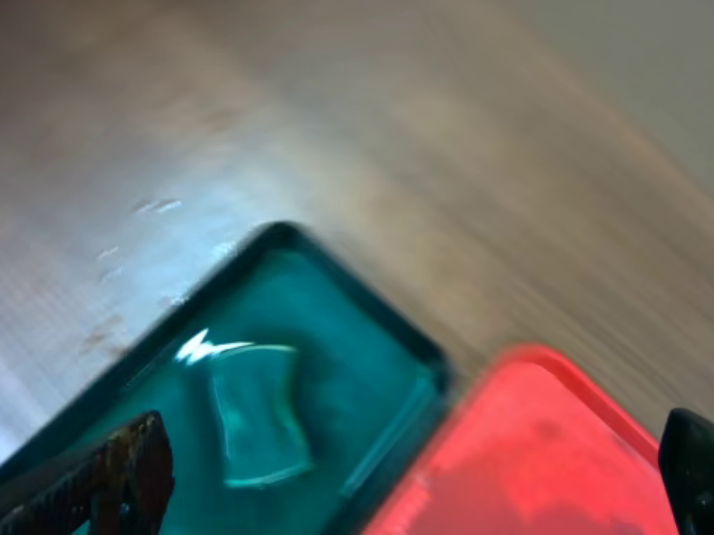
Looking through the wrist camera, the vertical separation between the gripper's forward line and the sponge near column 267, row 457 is 8.0 inches down.
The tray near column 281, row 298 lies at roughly 15.2 inches from the camera.
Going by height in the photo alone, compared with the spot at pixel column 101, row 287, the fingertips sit lower.
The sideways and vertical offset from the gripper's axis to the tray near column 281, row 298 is 4.2 inches left and 4.8 inches down.
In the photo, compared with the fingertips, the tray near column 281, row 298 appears higher.
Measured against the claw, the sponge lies left.
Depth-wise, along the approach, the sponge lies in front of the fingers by 7.1 inches.
